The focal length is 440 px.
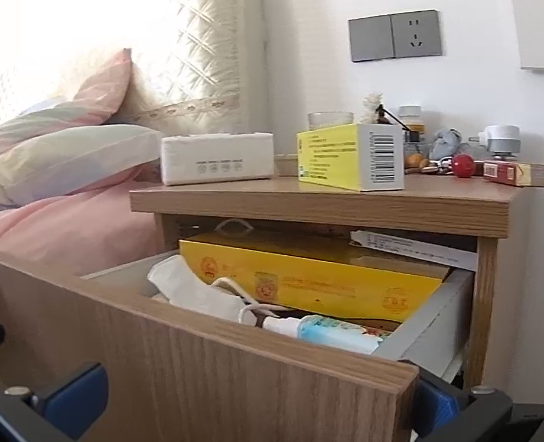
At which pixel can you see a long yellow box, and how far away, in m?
(317, 279), 0.389 m

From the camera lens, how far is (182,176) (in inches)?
20.44

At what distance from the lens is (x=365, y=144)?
32.9 cm

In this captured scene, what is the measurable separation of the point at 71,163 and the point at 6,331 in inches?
14.99

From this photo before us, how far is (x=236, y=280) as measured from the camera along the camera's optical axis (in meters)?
0.433

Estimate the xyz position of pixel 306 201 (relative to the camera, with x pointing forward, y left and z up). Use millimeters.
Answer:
(357, -28, 16)

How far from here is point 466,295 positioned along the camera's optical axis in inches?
12.39

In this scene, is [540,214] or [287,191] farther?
[540,214]

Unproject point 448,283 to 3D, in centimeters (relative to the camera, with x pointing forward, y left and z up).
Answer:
(31.6, -13.5, -4.6)

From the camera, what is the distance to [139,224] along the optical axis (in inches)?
24.13

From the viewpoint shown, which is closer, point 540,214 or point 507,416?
point 507,416

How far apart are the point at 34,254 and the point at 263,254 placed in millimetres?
284

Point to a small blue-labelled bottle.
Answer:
(323, 334)

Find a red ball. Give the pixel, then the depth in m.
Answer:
(463,165), 0.498 m

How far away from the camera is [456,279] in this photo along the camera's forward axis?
0.320 metres

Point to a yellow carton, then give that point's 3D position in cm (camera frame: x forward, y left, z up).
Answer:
(349,155), at (34.7, -6.2, 5.3)

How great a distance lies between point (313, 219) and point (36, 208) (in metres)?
0.389

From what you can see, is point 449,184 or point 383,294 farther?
point 449,184

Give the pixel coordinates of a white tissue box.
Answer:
[220,158]

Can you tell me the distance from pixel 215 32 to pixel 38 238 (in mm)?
536

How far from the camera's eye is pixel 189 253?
1.516ft

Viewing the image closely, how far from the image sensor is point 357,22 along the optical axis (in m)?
0.771

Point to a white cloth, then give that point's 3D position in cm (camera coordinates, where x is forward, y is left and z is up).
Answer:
[187,282], at (41.9, 8.2, -5.9)
